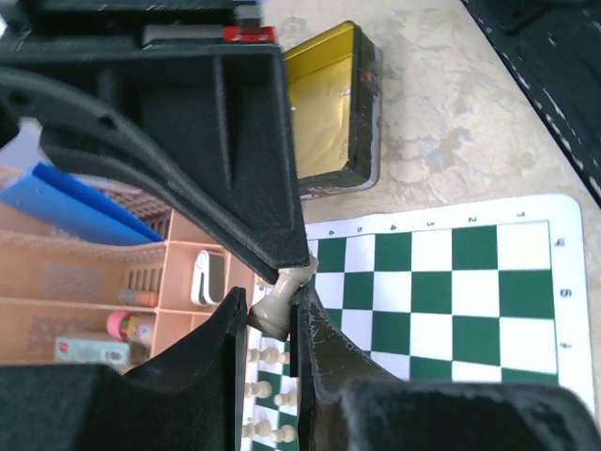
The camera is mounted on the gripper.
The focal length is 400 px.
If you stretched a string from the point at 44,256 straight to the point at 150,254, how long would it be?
around 18.0cm
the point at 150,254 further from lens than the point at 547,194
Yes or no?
yes
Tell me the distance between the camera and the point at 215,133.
around 14.5cm
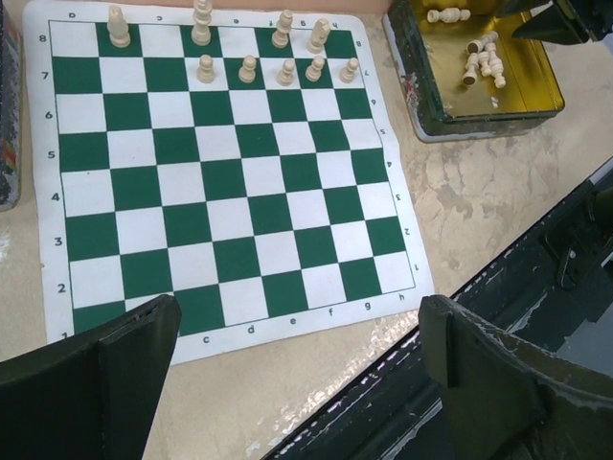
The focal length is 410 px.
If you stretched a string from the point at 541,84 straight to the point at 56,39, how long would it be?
around 51.0cm
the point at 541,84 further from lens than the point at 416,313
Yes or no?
yes
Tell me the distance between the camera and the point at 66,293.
around 32.2cm
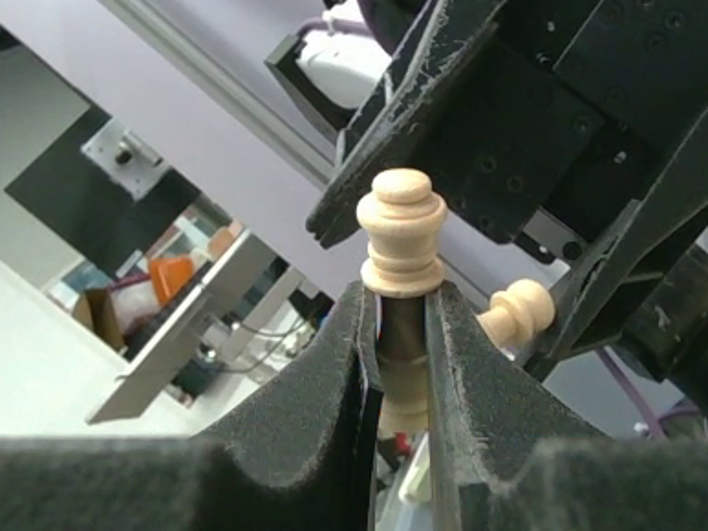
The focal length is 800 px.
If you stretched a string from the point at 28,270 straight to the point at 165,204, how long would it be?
around 215.3cm
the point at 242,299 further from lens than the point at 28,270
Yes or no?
no
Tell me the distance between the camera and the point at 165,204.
around 130.1cm
